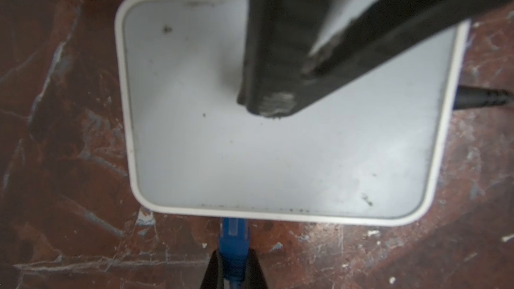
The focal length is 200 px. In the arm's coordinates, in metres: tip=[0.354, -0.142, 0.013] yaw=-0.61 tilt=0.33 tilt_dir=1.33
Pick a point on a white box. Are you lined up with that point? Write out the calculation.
White box: at (259, 156)
Spot straight below the gripper: (234, 262)
Error right in the image ≈ 0.011 m
Error up in the image ≈ 0.053 m
Image right, in the arm's axes = (cos(yaw), sin(yaw)) = (cos(-0.61), sin(-0.61)) = (0.820, -0.573)
Image up, in the arm's axes = (-sin(yaw), cos(yaw)) = (0.573, 0.820)
Move = error right * image right + error up * image up = 0.011 * (0.820, -0.573) + 0.053 * (0.573, 0.820) = (0.039, 0.037) m
Target = tip + move = (0.354, -0.142) + (0.039, 0.037) = (0.393, -0.105) m
Length of the move = sqrt(0.039^2 + 0.037^2) = 0.054 m
Lined up (within 0.02 m)? 0.054 >= 0.02, so no
